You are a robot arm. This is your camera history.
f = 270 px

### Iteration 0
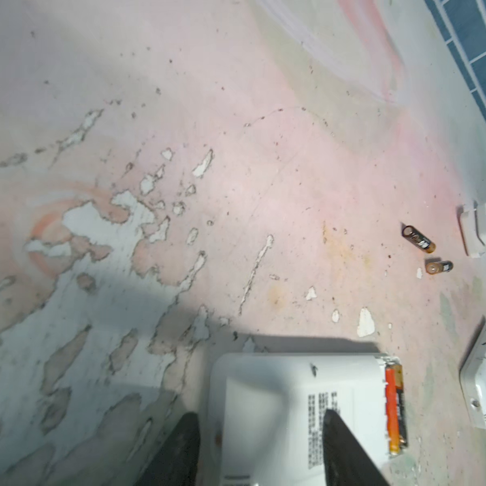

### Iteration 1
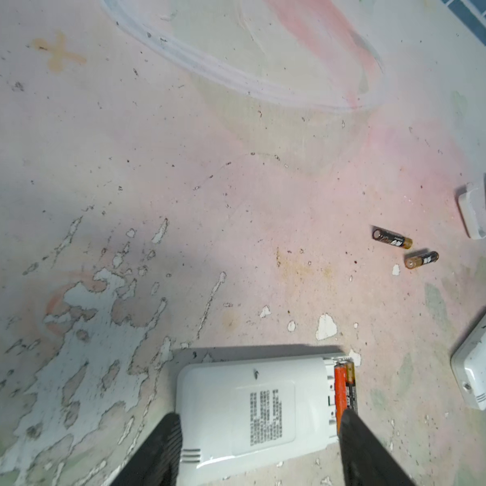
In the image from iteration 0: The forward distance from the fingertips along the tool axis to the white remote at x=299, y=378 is 0.8 inches.
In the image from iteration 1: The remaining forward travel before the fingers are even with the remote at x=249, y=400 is 1.8 inches.
